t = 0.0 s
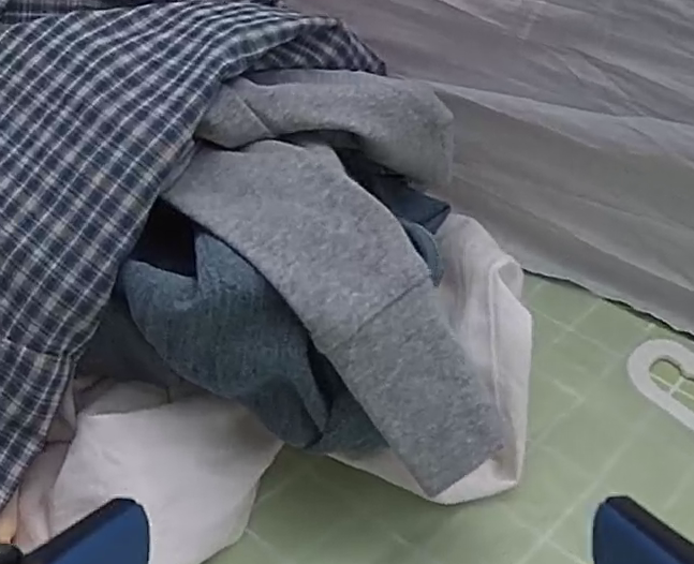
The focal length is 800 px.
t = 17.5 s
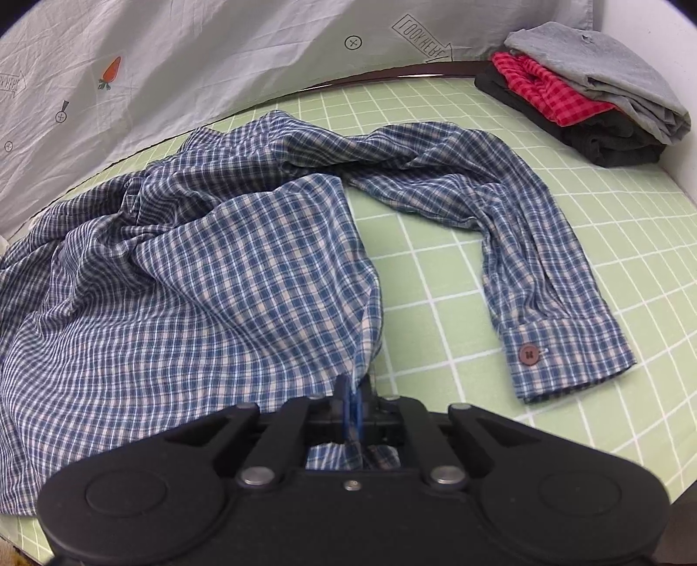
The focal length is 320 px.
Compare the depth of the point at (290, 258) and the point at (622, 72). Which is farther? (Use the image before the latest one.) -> point at (622, 72)
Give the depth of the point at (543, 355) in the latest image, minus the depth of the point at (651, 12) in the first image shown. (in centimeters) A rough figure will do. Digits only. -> -24
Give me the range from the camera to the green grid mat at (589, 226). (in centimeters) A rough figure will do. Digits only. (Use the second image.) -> 25
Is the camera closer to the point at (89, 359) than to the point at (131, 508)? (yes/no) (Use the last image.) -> no
